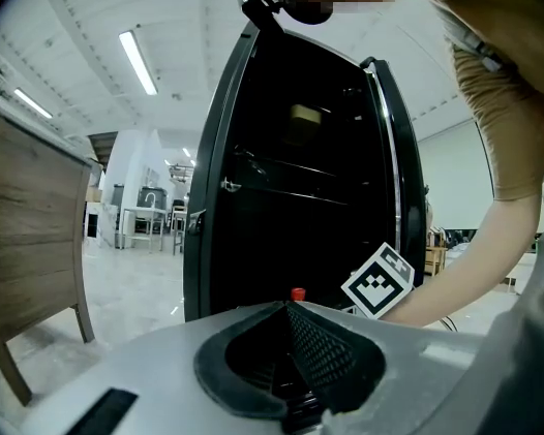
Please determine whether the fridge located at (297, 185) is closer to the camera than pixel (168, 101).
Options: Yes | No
Yes
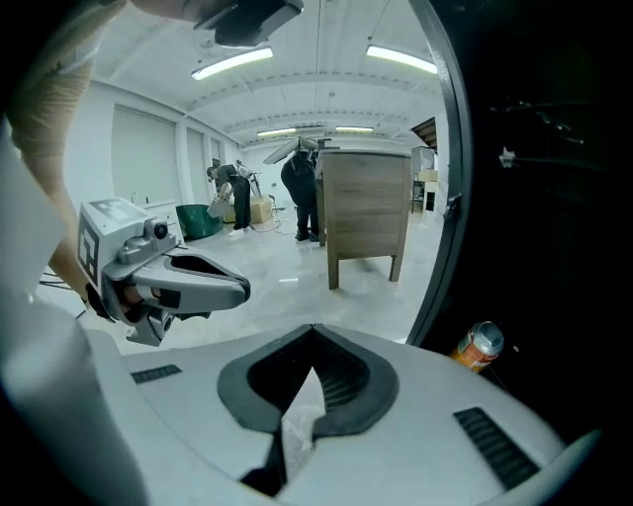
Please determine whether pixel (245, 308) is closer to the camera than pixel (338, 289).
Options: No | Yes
Yes
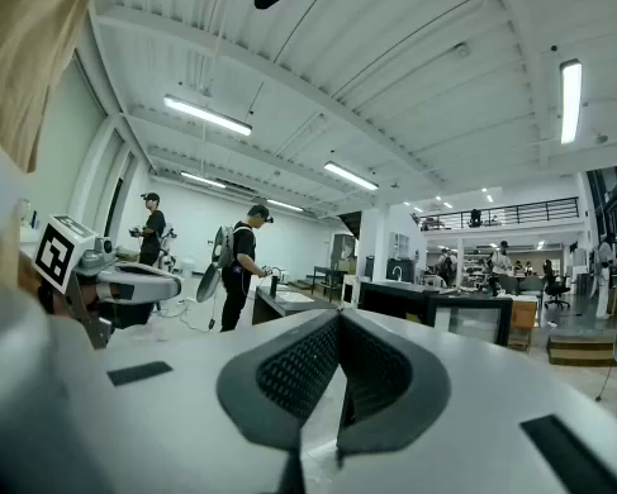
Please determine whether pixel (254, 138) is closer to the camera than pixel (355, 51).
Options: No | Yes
No
